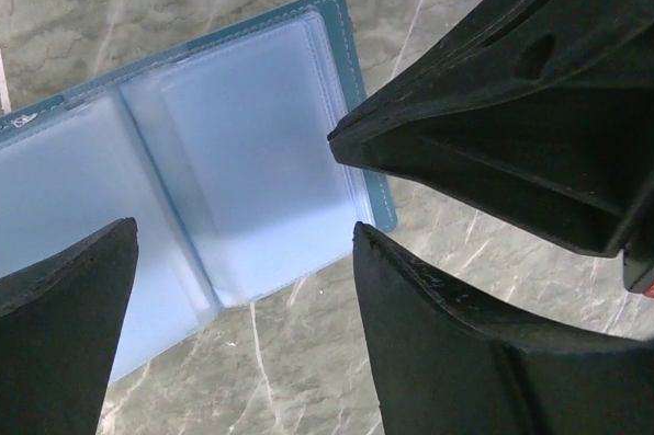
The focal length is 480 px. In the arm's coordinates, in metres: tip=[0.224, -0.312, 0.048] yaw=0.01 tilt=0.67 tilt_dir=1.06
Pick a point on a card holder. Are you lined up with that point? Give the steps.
Card holder: pixel (181, 145)
Where the gripper would land if lowered straight down: (222, 204)
Gap right in the picture ≈ -0.014 m
Gap up in the picture ≈ 0.023 m
Picture right, in the arm's axes = (cos(yaw), sin(yaw)) = (cos(0.01), sin(0.01)) = (1.000, 0.010)
Picture up, in the arm's axes = (-sin(yaw), cos(yaw)) = (-0.010, 1.000)
Move = gap right × picture right + gap up × picture up = -0.014 × (1.000, 0.010) + 0.023 × (-0.010, 1.000) = (-0.014, 0.023) m
Target = tip + move = (0.224, -0.312) + (-0.014, 0.023) = (0.210, -0.289) m
Distance to move = √((-0.014)² + 0.023²) = 0.027 m
Lined up (within 0.02 m)? 0.027 ≥ 0.02, so no
